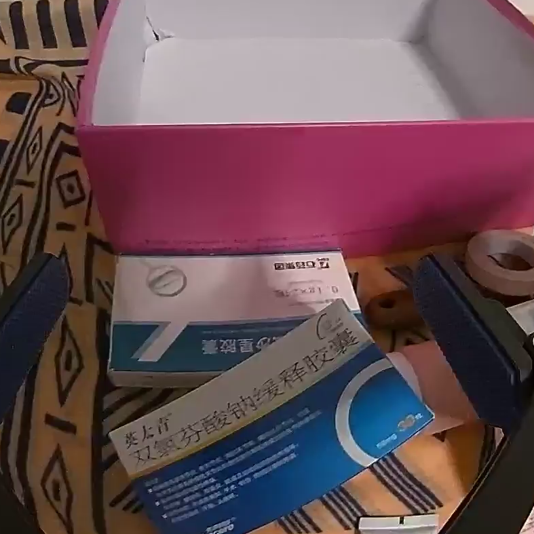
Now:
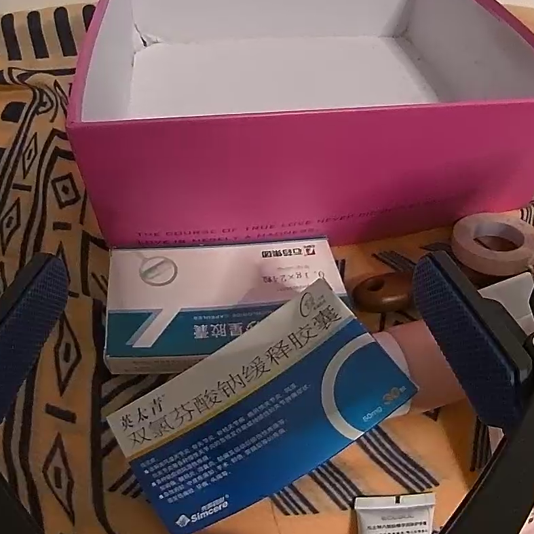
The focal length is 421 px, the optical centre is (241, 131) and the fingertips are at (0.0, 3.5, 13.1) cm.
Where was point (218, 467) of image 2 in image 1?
[225, 489]
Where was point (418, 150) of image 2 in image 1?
[439, 167]
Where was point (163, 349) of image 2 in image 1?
[170, 364]
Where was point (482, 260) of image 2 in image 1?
[496, 279]
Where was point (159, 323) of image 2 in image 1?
[167, 337]
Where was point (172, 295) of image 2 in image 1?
[180, 307]
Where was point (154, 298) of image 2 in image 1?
[162, 310]
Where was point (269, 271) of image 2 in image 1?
[281, 285]
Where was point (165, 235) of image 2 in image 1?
[174, 242]
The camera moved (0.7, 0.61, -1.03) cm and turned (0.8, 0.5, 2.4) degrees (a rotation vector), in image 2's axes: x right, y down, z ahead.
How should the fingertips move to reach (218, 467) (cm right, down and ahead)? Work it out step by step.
Same point in image 1: (225, 489)
Lens distortion: too large to triangulate
Depth by eye ~ 11.8 cm
Right of the camera ~ -0.8 cm
Down from the camera ~ 12.3 cm
Offset = (right, down, depth) - fingertips = (-0.8, 12.3, 11.8) - (0.0, 3.5, 13.1) = (-0.8, 8.8, -1.3) cm
Between the fingers? no
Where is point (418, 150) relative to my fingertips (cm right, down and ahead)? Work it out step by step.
Same point in image 1: (439, 167)
Lens distortion: too large to triangulate
Depth by eye ~ 19.6 cm
Right of the camera ~ 8.8 cm
Down from the camera ~ 1.0 cm
Offset = (right, down, depth) - fingertips = (8.8, 1.0, 19.6) - (0.0, 3.5, 13.1) = (8.8, -2.5, 6.5) cm
Between the fingers? no
